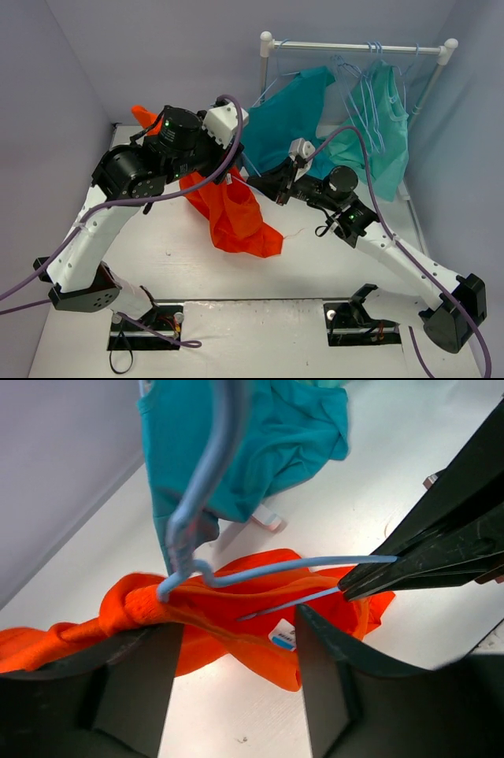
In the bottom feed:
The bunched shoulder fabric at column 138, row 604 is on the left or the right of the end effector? Left
